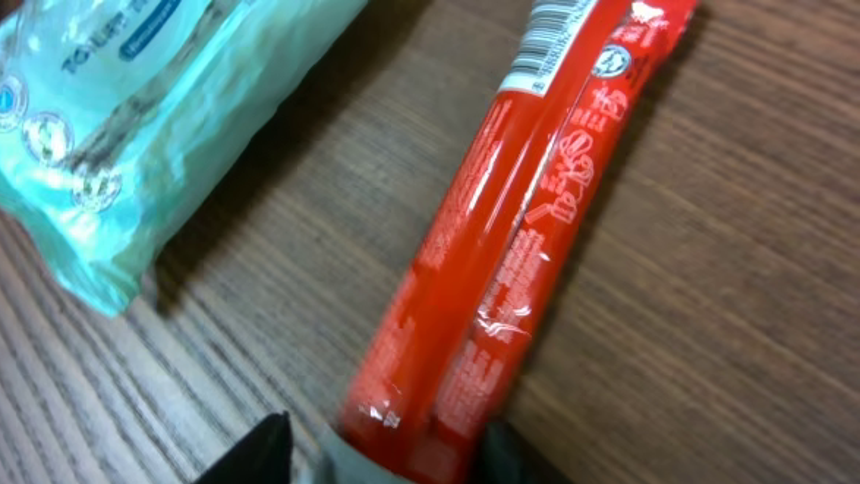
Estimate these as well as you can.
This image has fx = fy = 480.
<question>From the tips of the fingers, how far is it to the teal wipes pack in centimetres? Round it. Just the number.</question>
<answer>10</answer>
